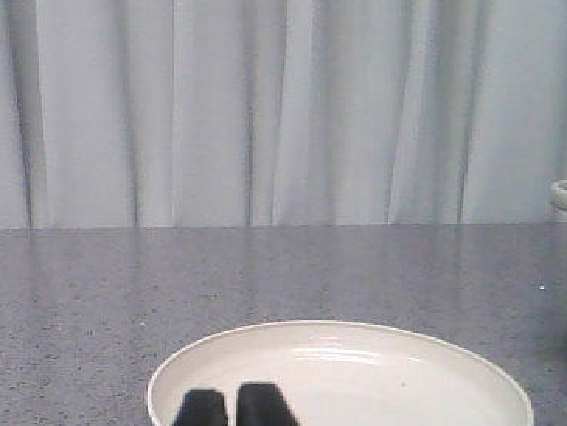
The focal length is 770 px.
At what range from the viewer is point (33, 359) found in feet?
1.653

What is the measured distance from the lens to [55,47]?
80.1cm

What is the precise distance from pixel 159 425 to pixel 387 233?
51.6 centimetres

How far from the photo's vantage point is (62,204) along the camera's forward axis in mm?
846

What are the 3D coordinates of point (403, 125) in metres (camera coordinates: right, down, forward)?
(0.130, -0.096, 0.860)

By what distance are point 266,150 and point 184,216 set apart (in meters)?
0.120

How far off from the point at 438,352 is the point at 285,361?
93mm

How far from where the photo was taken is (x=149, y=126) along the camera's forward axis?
0.851m

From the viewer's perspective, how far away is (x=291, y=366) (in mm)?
470

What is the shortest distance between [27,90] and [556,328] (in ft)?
1.917

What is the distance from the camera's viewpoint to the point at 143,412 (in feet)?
1.424

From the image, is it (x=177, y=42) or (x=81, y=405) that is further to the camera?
(x=177, y=42)

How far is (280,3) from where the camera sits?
0.827 m

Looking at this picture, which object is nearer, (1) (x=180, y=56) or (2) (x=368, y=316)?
(2) (x=368, y=316)

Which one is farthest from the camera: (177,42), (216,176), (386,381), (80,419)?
(216,176)

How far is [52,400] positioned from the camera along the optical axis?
44.8 cm

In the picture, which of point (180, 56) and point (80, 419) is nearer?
point (80, 419)

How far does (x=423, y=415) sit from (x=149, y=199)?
1.697 ft

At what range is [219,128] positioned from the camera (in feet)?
2.778

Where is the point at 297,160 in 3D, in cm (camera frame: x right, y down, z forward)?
(1.5, -5.8, 85.7)

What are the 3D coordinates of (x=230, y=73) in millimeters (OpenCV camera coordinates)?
(-57, -150, 836)

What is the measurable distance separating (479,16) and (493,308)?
37.3 centimetres

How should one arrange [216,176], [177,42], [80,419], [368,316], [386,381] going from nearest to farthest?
[80,419] < [386,381] < [368,316] < [177,42] < [216,176]
